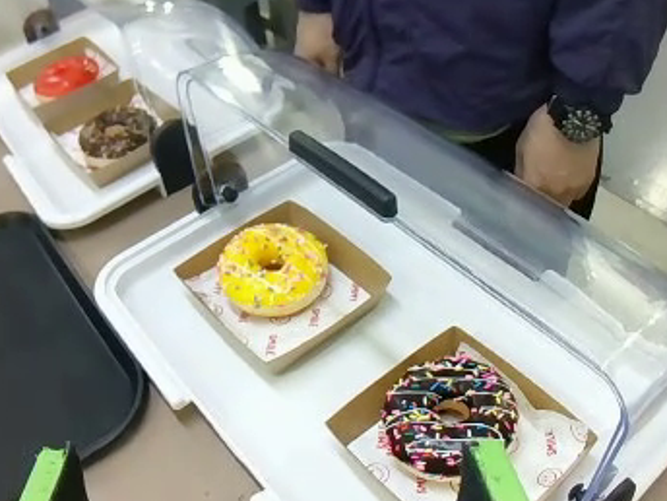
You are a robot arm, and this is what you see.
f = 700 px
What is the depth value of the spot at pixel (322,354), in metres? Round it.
about 0.56 metres
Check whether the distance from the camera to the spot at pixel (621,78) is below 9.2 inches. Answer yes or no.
no
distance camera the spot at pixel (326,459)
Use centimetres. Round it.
about 49 centimetres
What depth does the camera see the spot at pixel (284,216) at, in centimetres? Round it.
about 65 centimetres
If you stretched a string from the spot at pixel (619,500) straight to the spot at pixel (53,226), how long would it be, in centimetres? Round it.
about 57 centimetres
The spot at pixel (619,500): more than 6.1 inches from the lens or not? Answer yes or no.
yes
